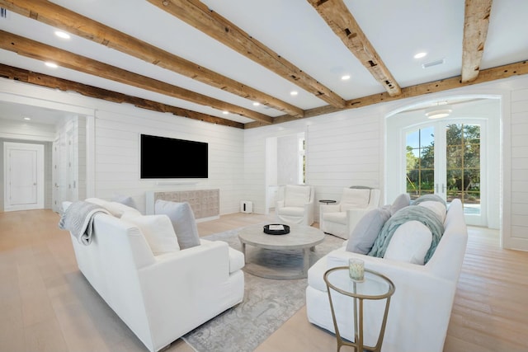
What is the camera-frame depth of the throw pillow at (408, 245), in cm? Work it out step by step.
Edges: (416, 220), (401, 262)
Actual size parallel to the image plane ≈ 28.4 cm
Size in pixels = √((416 − 401)² + (262 − 220)²) = 45 px
Focal length ≈ 230 px
Depth = focal length × actual size ÷ size in pixels = 230 × 28.4 ÷ 45 = 145.2 cm
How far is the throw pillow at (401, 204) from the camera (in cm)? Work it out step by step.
Edges: (389, 209), (410, 197)
Actual size parallel to the image plane ≈ 24.8 cm
Size in pixels = √((410 − 389)² + (209 − 197)²) = 24 px
Depth = focal length × actual size ÷ size in pixels = 230 × 24.8 ÷ 24 = 237.7 cm
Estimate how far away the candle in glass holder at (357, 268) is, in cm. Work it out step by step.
Edges: (356, 258), (356, 281)
Actual size parallel to the image plane ≈ 12.8 cm
Size in pixels = 281 − 258 = 23 px
Depth = focal length × actual size ÷ size in pixels = 230 × 12.8 ÷ 23 = 128.0 cm
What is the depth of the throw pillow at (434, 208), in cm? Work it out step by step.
Edges: (418, 204), (444, 221)
Actual size parallel to the image plane ≈ 29.8 cm
Size in pixels = √((444 − 418)² + (221 − 204)²) = 31 px
Depth = focal length × actual size ÷ size in pixels = 230 × 29.8 ÷ 31 = 221.1 cm
